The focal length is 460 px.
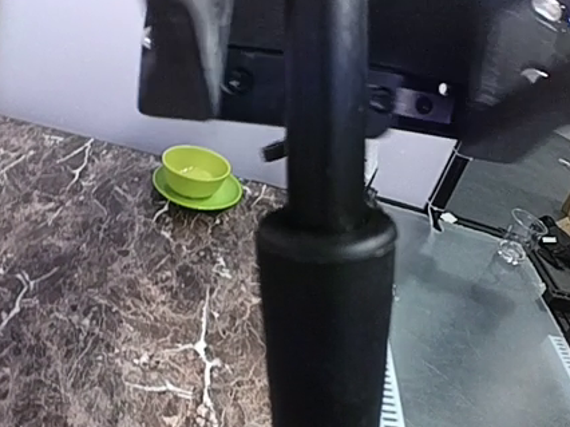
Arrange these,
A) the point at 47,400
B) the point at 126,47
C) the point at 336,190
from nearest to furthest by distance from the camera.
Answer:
the point at 336,190 < the point at 47,400 < the point at 126,47

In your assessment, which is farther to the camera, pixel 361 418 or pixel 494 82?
pixel 494 82

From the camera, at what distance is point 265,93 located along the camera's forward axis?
129mm

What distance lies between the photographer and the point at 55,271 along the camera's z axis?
0.52 metres

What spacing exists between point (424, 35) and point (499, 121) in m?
0.04

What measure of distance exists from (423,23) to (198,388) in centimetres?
41.9

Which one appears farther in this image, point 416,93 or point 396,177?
point 396,177

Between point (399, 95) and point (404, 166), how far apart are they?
2.683 ft

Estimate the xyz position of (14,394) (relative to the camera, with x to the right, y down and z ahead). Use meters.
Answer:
(-0.263, 0.170, 0.366)

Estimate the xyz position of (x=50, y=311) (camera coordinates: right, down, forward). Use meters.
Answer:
(-0.266, 0.108, 0.466)

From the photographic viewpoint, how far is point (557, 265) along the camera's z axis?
111.25 inches

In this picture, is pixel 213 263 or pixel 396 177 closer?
pixel 213 263

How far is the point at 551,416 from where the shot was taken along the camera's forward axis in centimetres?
52.7

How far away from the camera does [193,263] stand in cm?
61.3

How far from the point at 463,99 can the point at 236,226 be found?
23.44 inches

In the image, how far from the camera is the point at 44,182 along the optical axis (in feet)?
2.16

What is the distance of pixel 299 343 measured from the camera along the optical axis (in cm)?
6.1

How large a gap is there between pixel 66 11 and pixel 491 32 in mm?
883

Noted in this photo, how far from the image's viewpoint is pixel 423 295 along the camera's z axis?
2.294ft

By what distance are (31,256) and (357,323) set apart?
1.881 ft

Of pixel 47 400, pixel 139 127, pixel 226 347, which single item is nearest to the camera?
pixel 47 400

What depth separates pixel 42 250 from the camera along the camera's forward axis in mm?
538

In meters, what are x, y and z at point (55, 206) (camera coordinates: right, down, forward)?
(-0.338, -0.011, 0.620)
